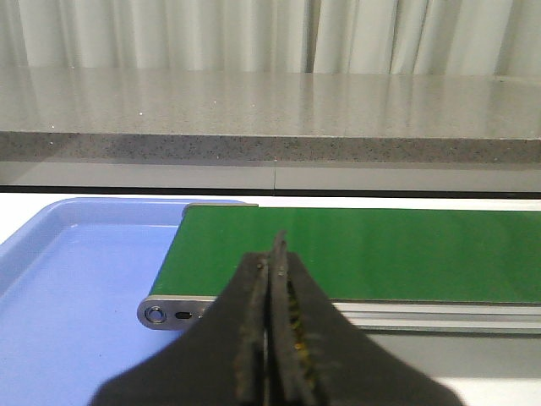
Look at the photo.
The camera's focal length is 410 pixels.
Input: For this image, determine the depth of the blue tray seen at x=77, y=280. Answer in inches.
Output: 16.8 in.
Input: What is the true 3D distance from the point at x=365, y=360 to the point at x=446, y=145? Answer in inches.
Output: 22.6 in.
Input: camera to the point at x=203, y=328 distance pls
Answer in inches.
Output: 3.0 in.
